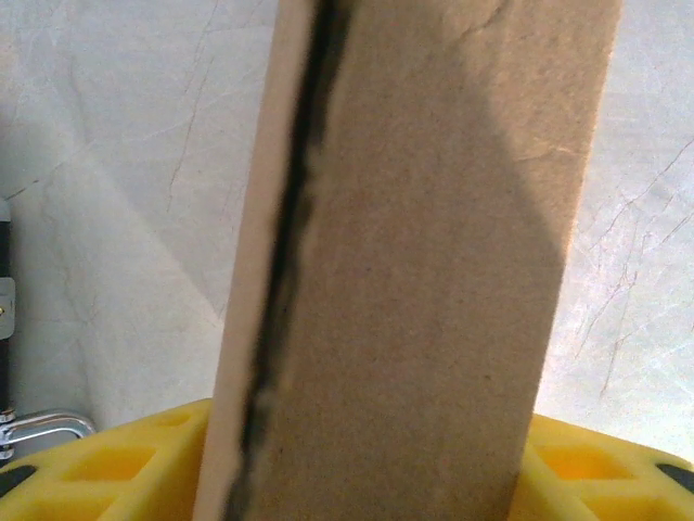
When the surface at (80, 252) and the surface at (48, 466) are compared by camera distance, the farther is the surface at (80, 252).
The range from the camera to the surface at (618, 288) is 0.198 m.
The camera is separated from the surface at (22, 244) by 0.200 m.
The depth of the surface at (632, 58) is 0.194 m.
